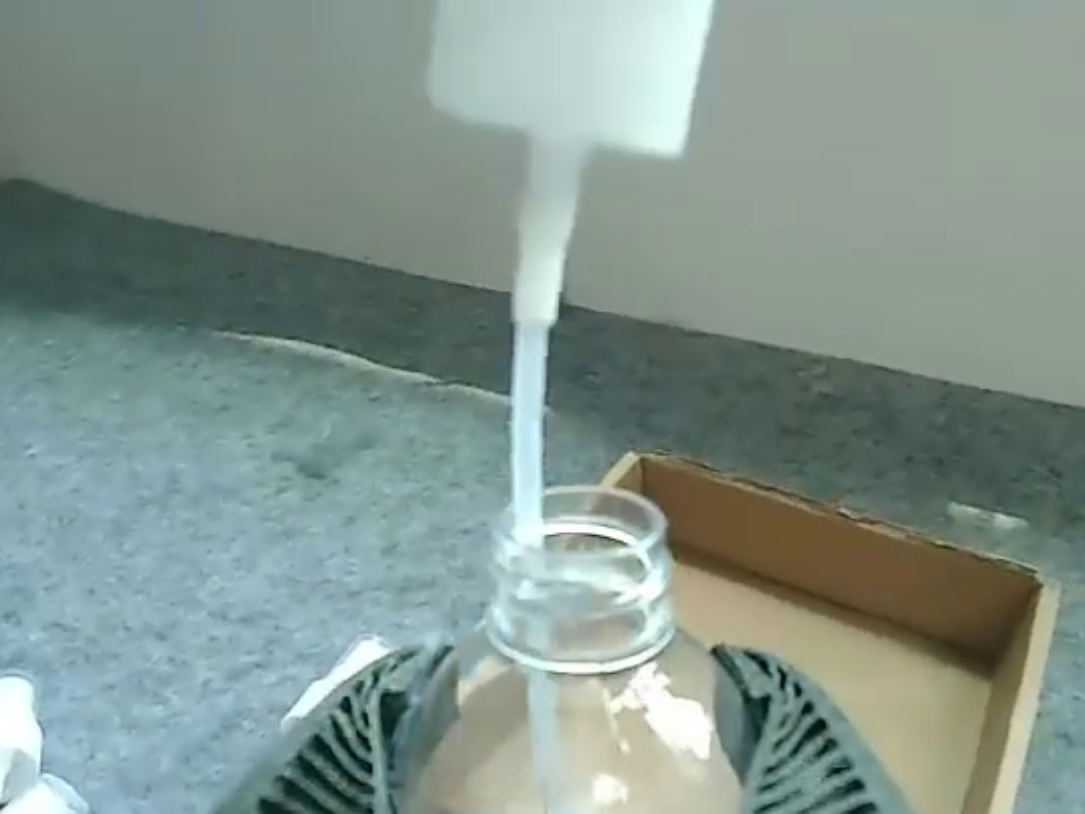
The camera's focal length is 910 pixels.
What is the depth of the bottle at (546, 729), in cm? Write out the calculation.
True size ≈ 3.6 cm
Opposite edges: (409, 729), (717, 729)
Apparent size = 717 - 409 = 308 px
Depth = focal length · true size / apparent size = 910 · 3.6 / 308 = 10.6 cm
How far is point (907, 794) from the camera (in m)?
0.28
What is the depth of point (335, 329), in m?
0.50
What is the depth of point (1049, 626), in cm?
27.9
